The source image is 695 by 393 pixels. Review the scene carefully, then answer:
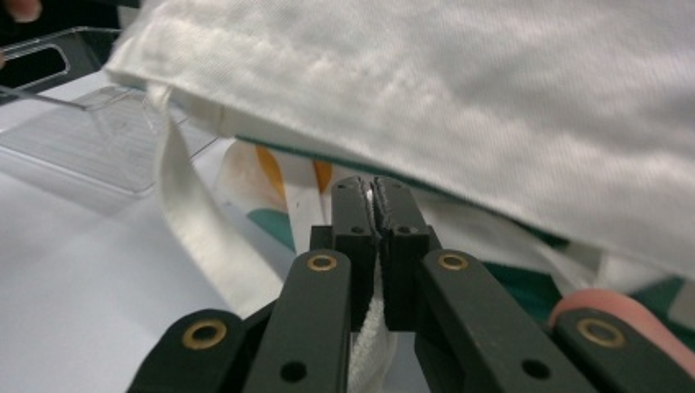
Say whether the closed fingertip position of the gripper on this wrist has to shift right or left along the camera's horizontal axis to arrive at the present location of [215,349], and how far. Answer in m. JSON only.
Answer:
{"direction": "left", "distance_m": 0.028}

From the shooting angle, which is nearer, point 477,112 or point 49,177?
point 477,112

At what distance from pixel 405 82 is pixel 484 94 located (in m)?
0.025

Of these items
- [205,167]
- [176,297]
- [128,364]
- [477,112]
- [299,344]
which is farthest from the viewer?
[205,167]

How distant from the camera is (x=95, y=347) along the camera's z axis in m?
0.185

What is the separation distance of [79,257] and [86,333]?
0.069 metres

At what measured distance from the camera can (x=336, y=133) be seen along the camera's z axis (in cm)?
12.7

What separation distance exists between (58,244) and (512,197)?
0.296 m

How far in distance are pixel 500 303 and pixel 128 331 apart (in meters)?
0.202

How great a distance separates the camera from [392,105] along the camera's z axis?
0.384ft

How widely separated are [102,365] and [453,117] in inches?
7.94

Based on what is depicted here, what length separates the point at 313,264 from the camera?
0.072 m

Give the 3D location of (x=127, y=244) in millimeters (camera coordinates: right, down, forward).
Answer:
(-152, 34, 245)

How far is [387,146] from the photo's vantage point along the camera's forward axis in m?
0.118

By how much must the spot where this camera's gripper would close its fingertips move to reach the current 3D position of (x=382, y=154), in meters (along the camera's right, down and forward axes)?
(0.003, -0.020, 0.007)

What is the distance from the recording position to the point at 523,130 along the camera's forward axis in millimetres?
119

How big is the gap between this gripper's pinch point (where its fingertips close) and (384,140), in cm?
2.6

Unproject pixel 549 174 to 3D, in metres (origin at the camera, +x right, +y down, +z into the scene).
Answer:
(0.066, -0.007, 0.115)

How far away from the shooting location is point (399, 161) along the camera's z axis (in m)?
0.117

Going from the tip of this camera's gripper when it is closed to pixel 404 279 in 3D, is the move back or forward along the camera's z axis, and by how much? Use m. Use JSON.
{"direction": "back", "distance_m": 0.030}

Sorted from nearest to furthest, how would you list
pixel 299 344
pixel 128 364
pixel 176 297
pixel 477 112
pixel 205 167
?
pixel 299 344 → pixel 477 112 → pixel 128 364 → pixel 176 297 → pixel 205 167

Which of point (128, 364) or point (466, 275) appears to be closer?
point (466, 275)

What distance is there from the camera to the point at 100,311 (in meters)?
0.203

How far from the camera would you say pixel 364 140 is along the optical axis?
122mm

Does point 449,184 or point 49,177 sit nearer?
point 449,184

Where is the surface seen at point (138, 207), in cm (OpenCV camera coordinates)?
(-16.3, 0.9, 27.8)

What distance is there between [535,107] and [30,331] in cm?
27.3
